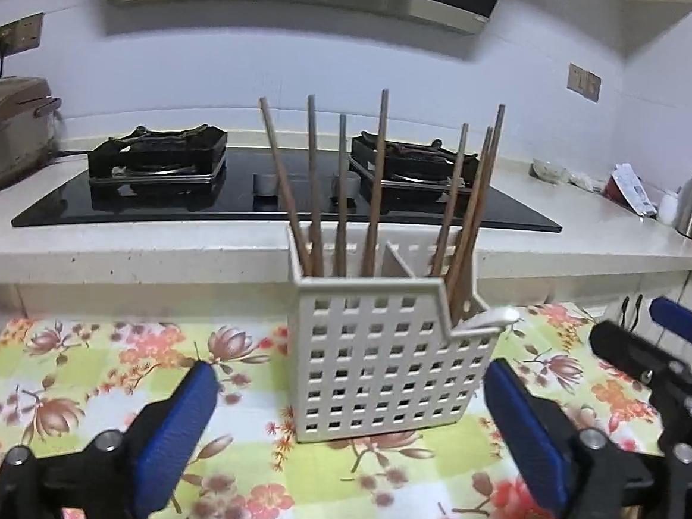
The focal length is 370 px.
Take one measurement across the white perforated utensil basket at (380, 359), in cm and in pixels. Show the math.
True size ≈ 15.9 cm
Edge pixels: (392, 229), (399, 430)
Size in pixels = √((399 - 392)² + (430 - 229)²) = 201 px
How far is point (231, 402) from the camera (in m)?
0.29
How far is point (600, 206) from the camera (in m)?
0.83
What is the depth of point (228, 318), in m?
0.38
